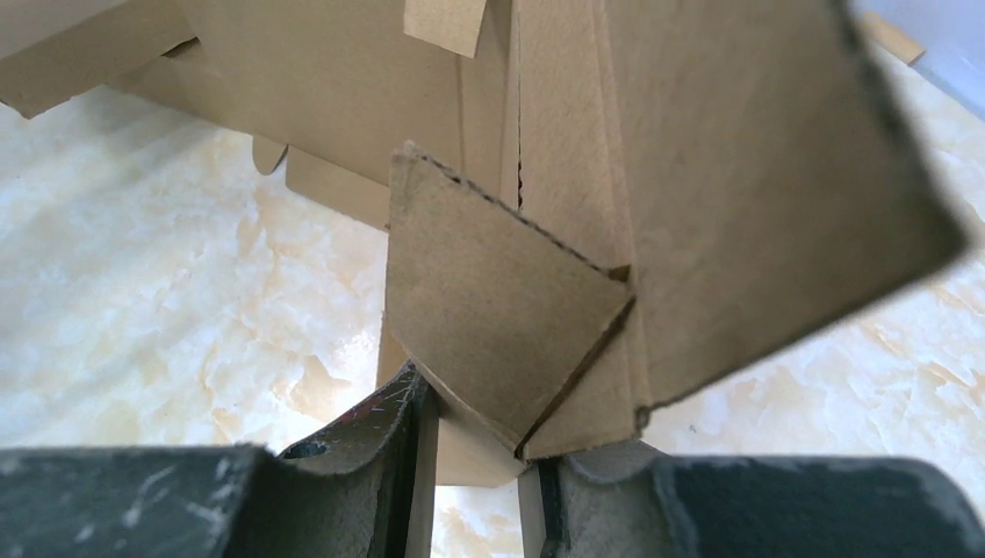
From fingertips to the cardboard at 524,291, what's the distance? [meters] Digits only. 0.081
